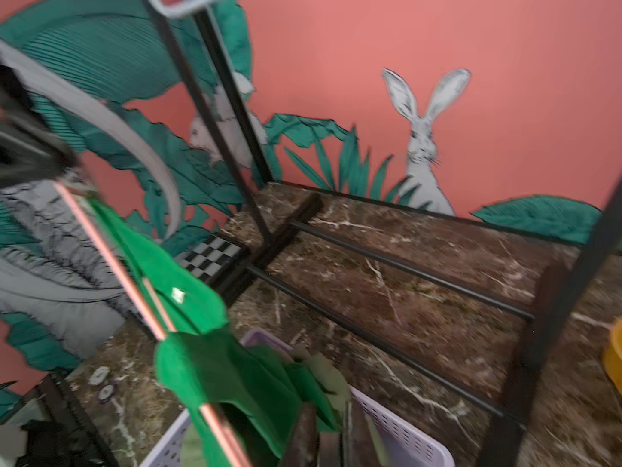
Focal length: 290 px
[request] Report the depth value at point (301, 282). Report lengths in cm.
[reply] 64.4 cm
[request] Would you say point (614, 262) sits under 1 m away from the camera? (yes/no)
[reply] yes
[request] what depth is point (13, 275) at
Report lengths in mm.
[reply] 587 mm
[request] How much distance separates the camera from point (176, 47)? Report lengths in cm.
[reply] 46.4 cm
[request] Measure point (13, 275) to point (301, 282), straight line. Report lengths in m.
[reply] 0.560 m
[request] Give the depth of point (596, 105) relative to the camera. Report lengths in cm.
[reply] 42.8 cm
